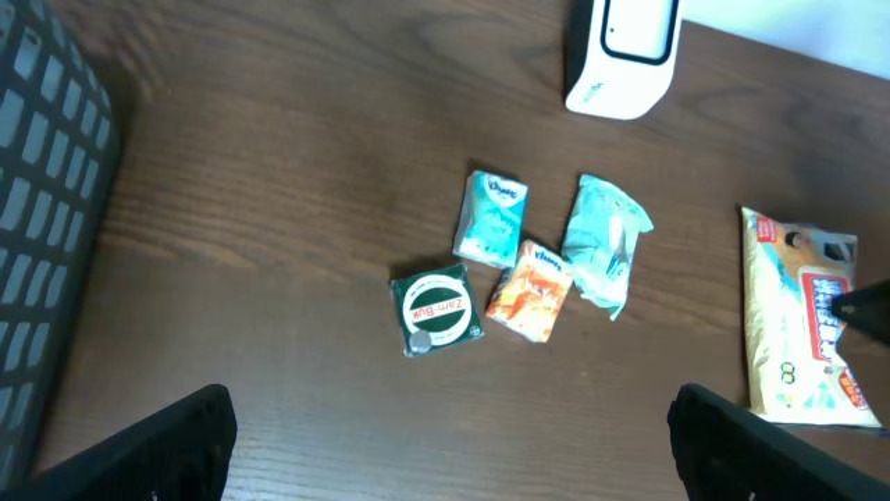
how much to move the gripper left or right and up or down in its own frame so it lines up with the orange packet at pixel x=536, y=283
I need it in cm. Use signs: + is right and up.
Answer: (7.2, -11.8)
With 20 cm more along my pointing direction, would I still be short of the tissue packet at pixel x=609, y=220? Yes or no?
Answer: yes
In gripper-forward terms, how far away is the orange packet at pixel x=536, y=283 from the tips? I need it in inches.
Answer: 10.1
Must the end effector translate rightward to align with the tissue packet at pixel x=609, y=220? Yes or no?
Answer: yes
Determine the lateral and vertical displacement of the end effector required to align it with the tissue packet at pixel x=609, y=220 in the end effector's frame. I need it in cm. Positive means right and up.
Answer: (14.3, -8.0)
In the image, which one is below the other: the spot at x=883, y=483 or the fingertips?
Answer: the spot at x=883, y=483
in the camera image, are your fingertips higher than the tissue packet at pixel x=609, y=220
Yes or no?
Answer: no
